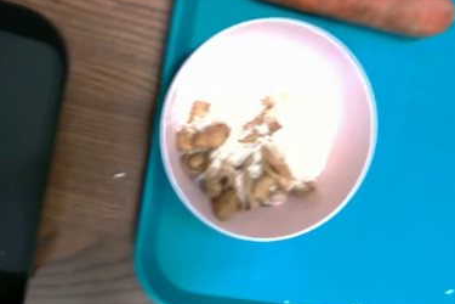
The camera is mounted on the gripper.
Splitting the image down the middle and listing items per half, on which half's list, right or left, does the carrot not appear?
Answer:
Left.
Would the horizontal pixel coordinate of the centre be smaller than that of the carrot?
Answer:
Yes.
